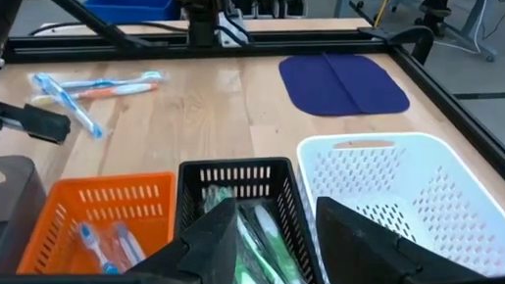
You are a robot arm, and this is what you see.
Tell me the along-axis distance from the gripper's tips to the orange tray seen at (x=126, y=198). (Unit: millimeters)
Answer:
Estimated 178 millimeters.
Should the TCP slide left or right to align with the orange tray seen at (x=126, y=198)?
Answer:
Confirmed: left.
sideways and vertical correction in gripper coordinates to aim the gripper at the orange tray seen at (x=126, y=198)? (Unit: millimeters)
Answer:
It's 126 millimeters to the left and 93 millimeters down in the gripper's frame.
